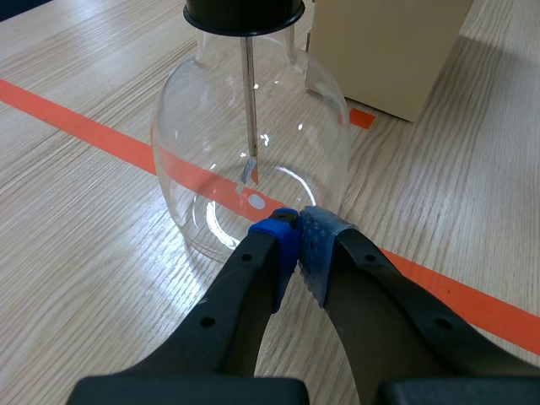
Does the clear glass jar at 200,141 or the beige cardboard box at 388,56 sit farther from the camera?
beige cardboard box
